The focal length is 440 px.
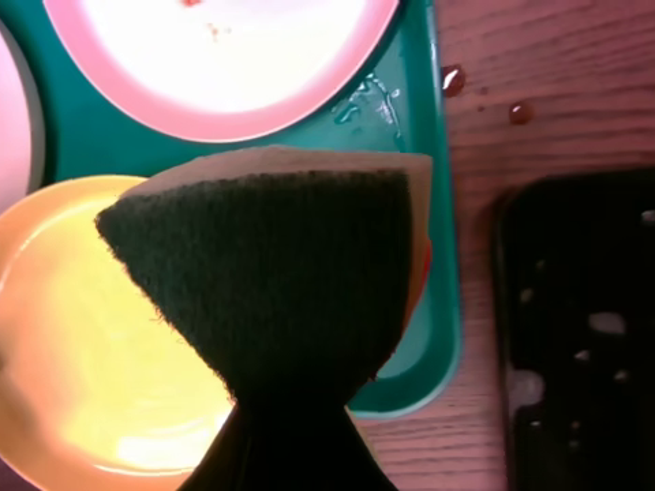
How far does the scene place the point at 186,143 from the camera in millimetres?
243

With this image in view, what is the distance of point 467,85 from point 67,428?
283mm

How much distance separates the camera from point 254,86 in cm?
22.1

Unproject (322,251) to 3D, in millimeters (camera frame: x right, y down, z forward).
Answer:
(-1, 1, 60)

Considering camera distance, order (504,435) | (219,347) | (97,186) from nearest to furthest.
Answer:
(219,347) < (97,186) < (504,435)

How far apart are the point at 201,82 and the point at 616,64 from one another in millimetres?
191

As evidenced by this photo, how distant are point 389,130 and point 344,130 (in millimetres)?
22

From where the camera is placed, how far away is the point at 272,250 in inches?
2.33

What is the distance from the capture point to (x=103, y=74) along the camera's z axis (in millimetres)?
221

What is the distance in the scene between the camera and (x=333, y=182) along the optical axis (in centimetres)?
6.0

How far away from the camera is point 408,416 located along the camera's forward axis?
0.843 ft

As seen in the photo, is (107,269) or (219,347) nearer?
(219,347)

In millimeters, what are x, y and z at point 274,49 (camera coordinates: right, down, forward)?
(-26, -96, 215)

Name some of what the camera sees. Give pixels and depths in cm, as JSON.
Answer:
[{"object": "wooden table", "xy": [485, 150], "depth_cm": 21.7}]

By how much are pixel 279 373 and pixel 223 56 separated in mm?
201

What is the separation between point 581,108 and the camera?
0.205 metres

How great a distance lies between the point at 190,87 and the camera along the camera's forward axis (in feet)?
0.742

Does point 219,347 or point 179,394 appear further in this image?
point 179,394
